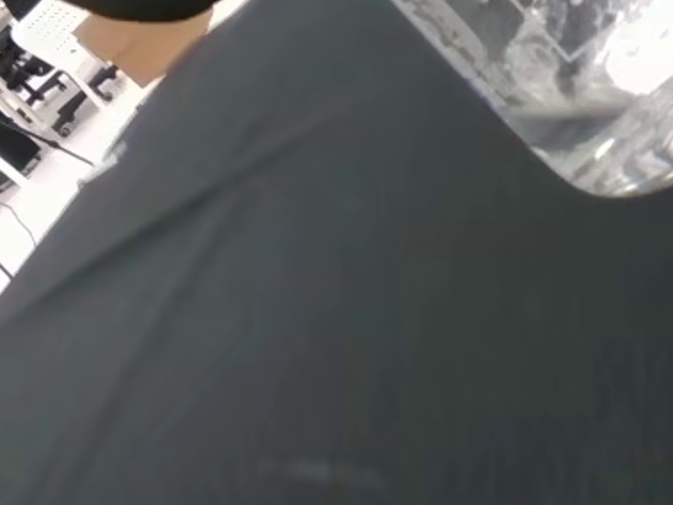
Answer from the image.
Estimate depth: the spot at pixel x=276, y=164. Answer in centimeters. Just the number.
49.0
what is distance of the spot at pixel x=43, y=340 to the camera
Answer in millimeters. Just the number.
547
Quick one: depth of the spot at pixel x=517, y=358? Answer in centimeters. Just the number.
25.1
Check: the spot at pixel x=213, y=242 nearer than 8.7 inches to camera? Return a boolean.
False
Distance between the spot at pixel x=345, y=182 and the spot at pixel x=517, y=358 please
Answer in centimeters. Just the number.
17.3
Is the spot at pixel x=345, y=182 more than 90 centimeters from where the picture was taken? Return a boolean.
False
